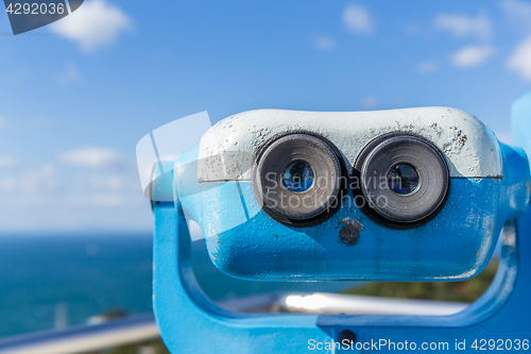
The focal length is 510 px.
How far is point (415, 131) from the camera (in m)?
0.332
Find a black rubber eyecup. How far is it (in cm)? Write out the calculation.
Location: (306, 197)
Endpoints: (281, 136), (315, 222)
Size in pixels = √((315 − 281)² + (222 − 136)²) = 92 px
Physical size ≈ 5.8 cm
Depth = focal length × physical size ÷ size in pixels = 510 × 5.8 ÷ 92 = 32.2 cm
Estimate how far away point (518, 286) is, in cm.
40.9
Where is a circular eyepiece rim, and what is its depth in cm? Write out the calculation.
Location: (333, 197)
Endpoints: (274, 136), (326, 219)
Size in pixels = √((326 − 274)² + (219 − 136)²) = 98 px
Physical size ≈ 6.3 cm
Depth = focal length × physical size ÷ size in pixels = 510 × 6.3 ÷ 98 = 32.8 cm
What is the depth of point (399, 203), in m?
0.321
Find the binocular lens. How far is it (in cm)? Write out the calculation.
Location: (401, 180)
Endpoints: (379, 137), (424, 221)
Size in pixels = √((424 − 379)² + (221 − 137)²) = 95 px
Physical size ≈ 6.0 cm
Depth = focal length × physical size ÷ size in pixels = 510 × 6.0 ÷ 95 = 32.2 cm
